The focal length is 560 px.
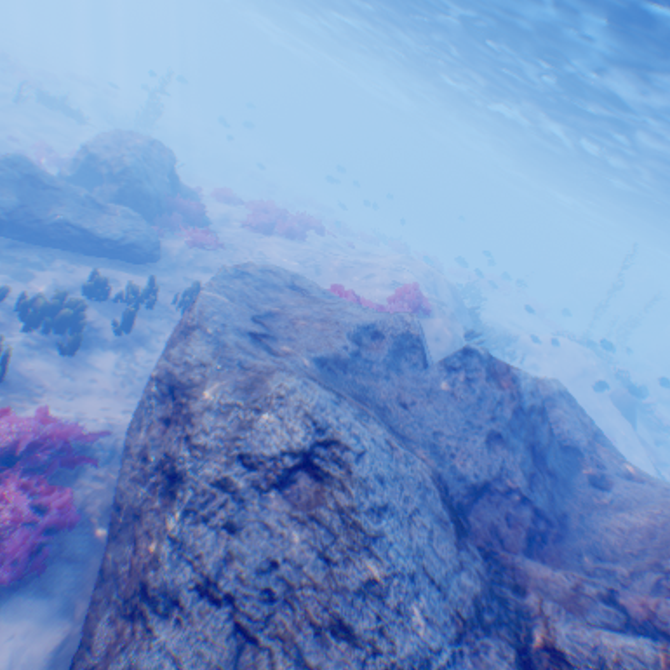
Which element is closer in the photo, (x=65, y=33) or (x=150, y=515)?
(x=150, y=515)

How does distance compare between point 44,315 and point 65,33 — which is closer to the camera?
point 44,315

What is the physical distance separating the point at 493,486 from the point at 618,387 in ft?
64.3

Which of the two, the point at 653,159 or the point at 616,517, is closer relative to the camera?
the point at 616,517

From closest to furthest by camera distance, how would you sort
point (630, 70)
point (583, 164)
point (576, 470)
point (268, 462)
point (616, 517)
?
point (268, 462), point (616, 517), point (576, 470), point (630, 70), point (583, 164)

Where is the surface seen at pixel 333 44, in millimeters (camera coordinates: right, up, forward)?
(-112, 24955, 44796)

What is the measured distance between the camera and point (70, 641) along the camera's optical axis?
6.62 metres

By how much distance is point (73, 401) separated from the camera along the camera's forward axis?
396 inches

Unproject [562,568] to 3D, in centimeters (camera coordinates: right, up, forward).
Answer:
(304, -301, 760)

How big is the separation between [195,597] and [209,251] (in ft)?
43.9

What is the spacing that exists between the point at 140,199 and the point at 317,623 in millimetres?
15694

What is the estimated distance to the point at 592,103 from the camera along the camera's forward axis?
21.8m

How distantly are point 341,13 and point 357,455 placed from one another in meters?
33.1

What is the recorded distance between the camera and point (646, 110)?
19.0m

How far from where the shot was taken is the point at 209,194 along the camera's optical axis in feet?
88.6

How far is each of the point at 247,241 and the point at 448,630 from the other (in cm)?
1630

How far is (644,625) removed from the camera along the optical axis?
6.21 metres

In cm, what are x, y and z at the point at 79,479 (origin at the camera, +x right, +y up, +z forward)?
(-330, -181, 801)

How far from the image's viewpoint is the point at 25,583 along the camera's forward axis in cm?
688

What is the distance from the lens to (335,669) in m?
5.20

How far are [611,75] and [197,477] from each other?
62.7 feet

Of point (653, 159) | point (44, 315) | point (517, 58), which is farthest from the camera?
point (653, 159)

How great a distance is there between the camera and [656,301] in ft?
173
